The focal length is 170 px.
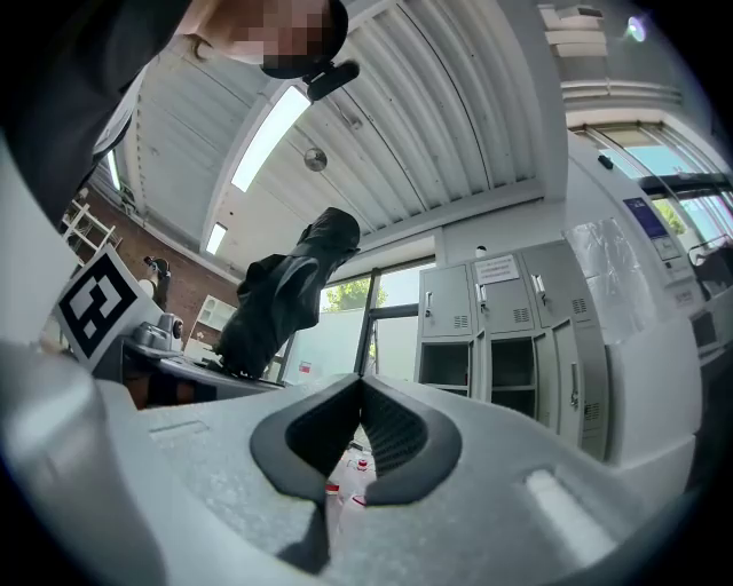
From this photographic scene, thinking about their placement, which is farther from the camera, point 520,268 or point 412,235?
point 412,235

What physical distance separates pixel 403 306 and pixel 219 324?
4025mm

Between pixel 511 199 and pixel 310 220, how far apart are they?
236.0 cm

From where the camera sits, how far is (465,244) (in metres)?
1.517

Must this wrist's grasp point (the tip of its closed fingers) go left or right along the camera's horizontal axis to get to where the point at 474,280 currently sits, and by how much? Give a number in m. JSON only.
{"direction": "right", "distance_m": 0.604}

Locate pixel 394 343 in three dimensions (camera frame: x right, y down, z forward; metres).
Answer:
(0.326, 0.598, 1.909)

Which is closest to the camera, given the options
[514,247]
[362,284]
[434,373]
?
[434,373]

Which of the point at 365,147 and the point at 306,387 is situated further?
the point at 365,147

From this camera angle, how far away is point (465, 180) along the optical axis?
1.419 m

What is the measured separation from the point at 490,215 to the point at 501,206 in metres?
0.140

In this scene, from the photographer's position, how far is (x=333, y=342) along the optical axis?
7.688ft

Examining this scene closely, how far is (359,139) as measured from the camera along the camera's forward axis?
4.111ft

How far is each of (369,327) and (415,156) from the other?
6.184ft

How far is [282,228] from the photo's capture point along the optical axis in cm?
239.5

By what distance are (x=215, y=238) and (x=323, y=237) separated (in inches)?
128.07

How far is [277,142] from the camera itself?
40.19 inches

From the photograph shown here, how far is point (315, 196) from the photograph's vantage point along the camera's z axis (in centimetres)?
187.1

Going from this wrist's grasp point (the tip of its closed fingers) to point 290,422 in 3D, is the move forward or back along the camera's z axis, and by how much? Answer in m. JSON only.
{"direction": "back", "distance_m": 0.057}

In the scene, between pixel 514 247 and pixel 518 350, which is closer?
pixel 518 350

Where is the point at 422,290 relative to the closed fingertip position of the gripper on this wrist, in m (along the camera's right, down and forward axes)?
(0.355, -0.062, 0.938)

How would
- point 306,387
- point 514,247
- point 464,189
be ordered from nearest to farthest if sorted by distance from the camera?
point 306,387, point 514,247, point 464,189

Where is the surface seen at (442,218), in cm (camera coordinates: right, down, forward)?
(81.0, -77.7, 166.0)

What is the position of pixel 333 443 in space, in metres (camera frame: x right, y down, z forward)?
(-0.016, 0.078, 0.071)

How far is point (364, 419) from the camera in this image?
3.67 inches

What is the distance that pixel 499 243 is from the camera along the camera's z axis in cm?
130.2

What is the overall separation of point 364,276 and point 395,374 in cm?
146.2

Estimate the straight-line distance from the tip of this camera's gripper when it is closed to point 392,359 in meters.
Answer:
1.912
